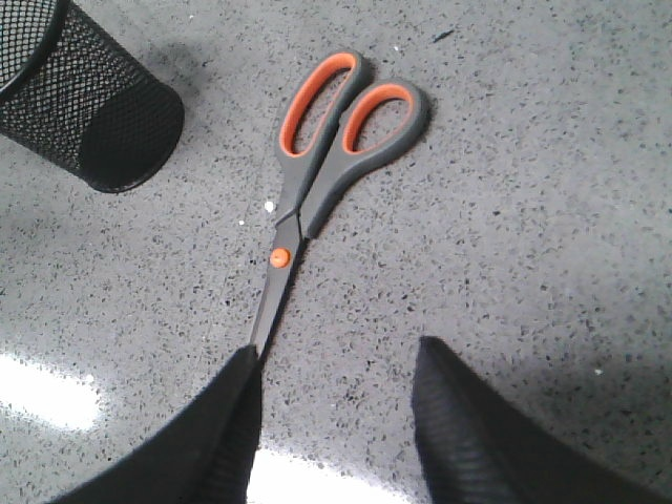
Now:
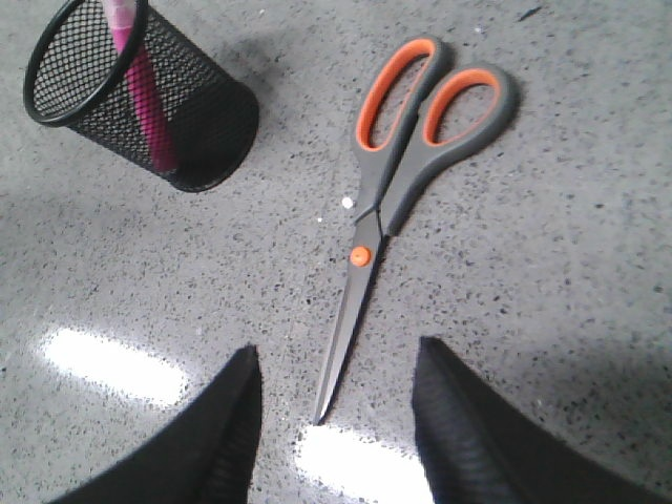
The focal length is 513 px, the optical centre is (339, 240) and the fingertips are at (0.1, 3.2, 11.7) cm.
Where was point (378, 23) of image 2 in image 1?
[305, 36]
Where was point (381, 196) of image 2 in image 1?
[301, 200]
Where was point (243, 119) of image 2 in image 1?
[166, 121]
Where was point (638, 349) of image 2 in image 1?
[526, 341]
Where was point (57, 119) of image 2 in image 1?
out of view
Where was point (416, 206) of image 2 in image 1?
[334, 210]
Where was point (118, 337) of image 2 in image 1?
[24, 342]
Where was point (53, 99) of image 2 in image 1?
out of view
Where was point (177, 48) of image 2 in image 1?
[100, 46]
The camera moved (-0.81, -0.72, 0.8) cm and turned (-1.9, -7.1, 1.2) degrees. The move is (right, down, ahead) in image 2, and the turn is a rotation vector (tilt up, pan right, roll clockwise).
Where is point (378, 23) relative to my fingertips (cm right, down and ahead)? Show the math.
Same point in image 1: (305, 36)
Lens distortion: small
Without the rotation = (305, 36) rotated by (1.9, 7.1, -1.2) degrees = (364, 16)
Disparity in x = 364 - 378 = -14 px
Pixels from centre = 364 - 339 = 25 px
Depth = (focal length × move right - pixels from centre × move ahead) / disparity = (513 × (-0.81) - 25 × 0.8) / (-14) = (-415.53 - 20) / (-14) = -435.53 / (-14) = 31.1 cm
Right of the camera = (x - centre x) × depth / focal length = (378 - 339) × 31.1 / 513 = 2.4 cm
Down from the camera = (y - centre y) × depth / focal length = (23 - 240) × 31.1 / 513 = -13.2 cm
Offset = (right, down, depth) - fingertips = (2.4, -13.2, 31.1) - (0.1, 3.2, 11.7) = (2.3, -16.4, 19.4) cm
If I closed now, would that point be between the fingertips? no
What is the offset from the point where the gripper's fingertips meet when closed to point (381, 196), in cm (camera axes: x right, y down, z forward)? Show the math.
Same point in image 1: (301, 200)
Lens distortion: small
Without the rotation = (301, 200) rotated by (1.9, 7.1, -1.2) degrees = (364, 183)
Disparity in x = 364 - 381 = -17 px
Pixels from centre = 364 - 339 = 25 px
Depth = (focal length × move right - pixels from centre × move ahead) / disparity = (513 × (-0.81) - 25 × 0.8) / (-17) = (-415.53 - 20) / (-17) = -435.53 / (-17) = 25.6 cm
Right of the camera = (x - centre x) × depth / focal length = (381 - 339) × 25.6 / 513 = 2.1 cm
Down from the camera = (y - centre y) × depth / focal length = (196 - 240) × 25.6 / 513 = -2.2 cm
Offset = (right, down, depth) - fingertips = (2.1, -2.2, 25.6) - (0.1, 3.2, 11.7) = (2.0, -5.4, 13.9) cm
If I closed now, would that point be between the fingertips? no
